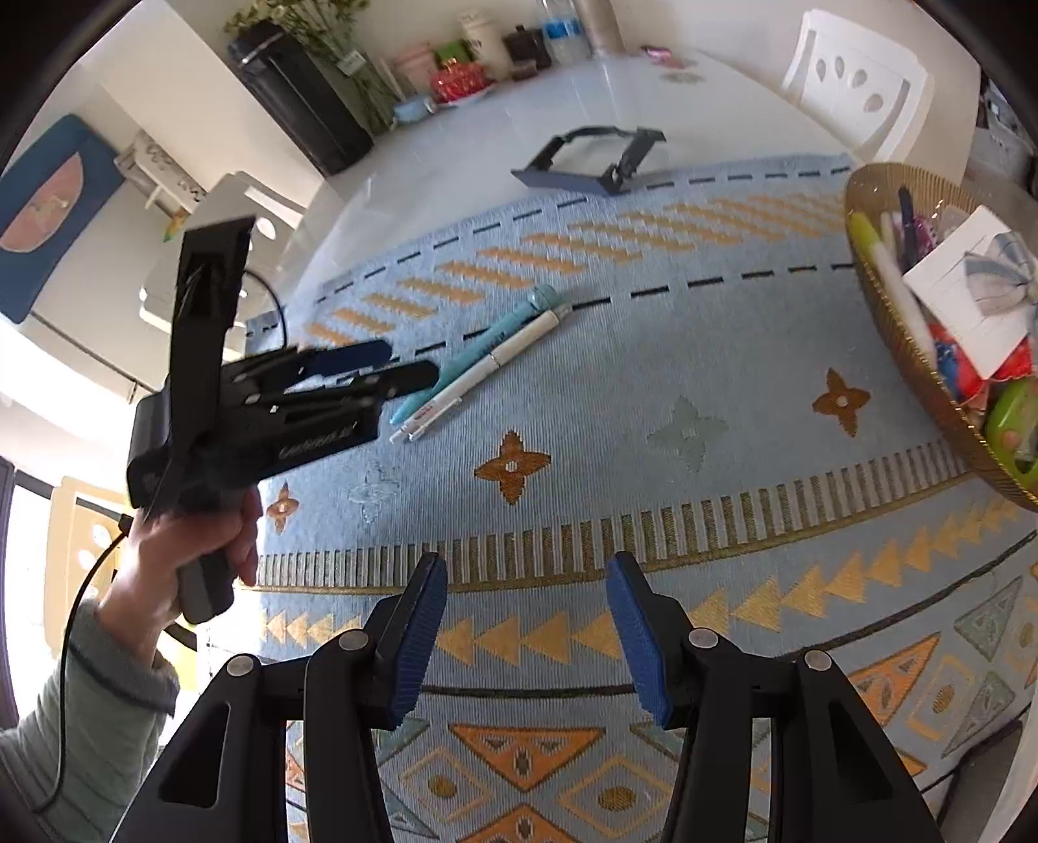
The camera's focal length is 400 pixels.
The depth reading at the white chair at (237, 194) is 17.9in.
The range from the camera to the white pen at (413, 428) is 10.0in.
